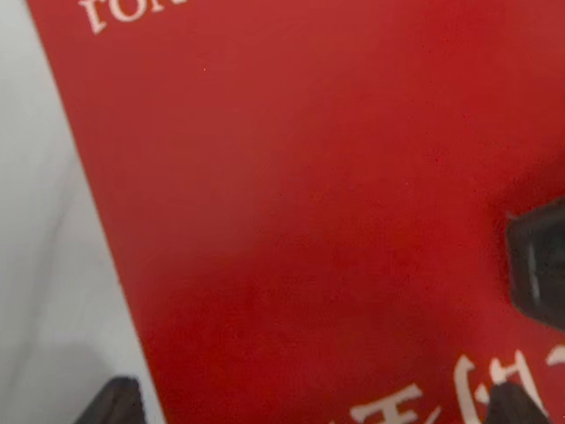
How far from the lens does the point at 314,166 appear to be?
108mm

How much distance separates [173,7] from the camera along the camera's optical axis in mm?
106

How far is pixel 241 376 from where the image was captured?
0.113 metres

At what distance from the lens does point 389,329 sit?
111mm

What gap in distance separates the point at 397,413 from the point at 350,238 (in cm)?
3.0

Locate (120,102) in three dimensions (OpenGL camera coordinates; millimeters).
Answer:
(-29, 19, -107)

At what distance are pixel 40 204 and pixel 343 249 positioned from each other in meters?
0.052

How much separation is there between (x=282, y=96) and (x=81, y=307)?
0.048 m

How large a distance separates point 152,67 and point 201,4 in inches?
0.55

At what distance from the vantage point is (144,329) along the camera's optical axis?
0.111 meters

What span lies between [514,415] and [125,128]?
0.076 metres

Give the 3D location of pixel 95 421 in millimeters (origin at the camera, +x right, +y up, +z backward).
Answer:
(-26, -26, -93)

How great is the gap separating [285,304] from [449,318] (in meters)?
0.030

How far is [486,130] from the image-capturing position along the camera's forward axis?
0.104 m

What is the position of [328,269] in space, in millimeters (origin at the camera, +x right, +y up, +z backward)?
(9, -9, -110)

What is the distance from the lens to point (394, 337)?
0.365ft

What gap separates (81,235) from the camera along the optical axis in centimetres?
10.6

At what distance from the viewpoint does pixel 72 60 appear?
104mm
